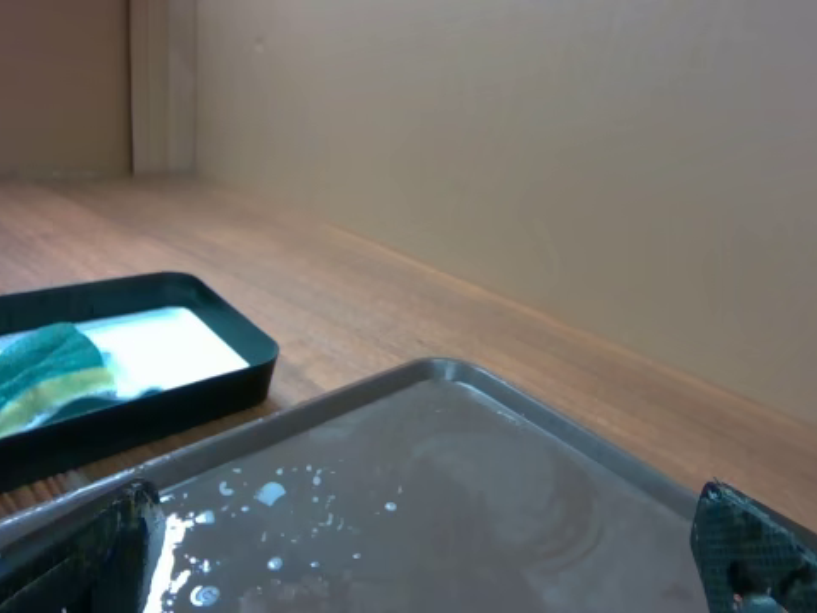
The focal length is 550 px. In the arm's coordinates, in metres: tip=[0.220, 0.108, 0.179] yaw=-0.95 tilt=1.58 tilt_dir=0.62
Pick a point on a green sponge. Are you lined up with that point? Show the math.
Green sponge: pixel (0, 378)
Where the gripper would land, going straight down: below the image
Gap right in the image ≈ -0.255 m
Gap up in the image ≈ 0.228 m
Image right, in the arm's axes = (cos(yaw), sin(yaw)) = (cos(-0.95), sin(-0.95)) = (0.582, -0.813)
Image up, in the arm's axes = (-sin(yaw), cos(yaw)) = (0.813, 0.582)
Move = gap right · image right + gap up · image up = -0.255 · (0.582, -0.813) + 0.228 · (0.813, 0.582) = (0.037, 0.340) m
New position = tip + move = (0.220, 0.108) + (0.037, 0.340) = (0.257, 0.448) m
Distance to move = √(0.037² + 0.340²) = 0.342 m
Lined up (within 0.02 m)? 0.342 ≥ 0.02, so no
